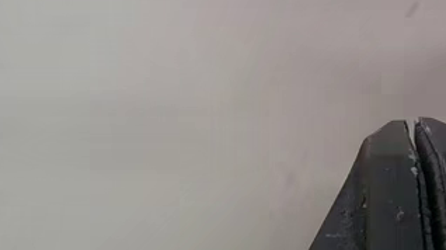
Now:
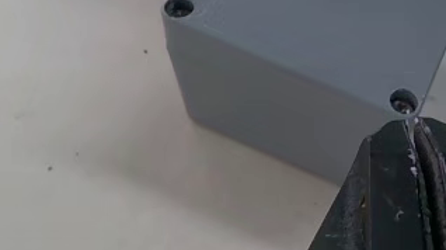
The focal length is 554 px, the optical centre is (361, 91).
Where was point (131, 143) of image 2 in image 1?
hidden
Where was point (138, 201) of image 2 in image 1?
hidden
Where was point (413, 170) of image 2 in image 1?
on the gripper
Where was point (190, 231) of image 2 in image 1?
out of view
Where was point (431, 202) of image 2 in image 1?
on the gripper
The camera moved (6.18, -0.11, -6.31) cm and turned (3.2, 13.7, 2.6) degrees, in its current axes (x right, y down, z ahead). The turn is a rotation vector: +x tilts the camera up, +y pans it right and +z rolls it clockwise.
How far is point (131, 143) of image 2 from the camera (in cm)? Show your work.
In image 1: hidden, so can't triangulate
Depth by eye ~ 18.4 cm
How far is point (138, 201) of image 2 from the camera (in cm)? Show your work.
In image 1: hidden, so can't triangulate
Depth by eye ~ 17.4 cm
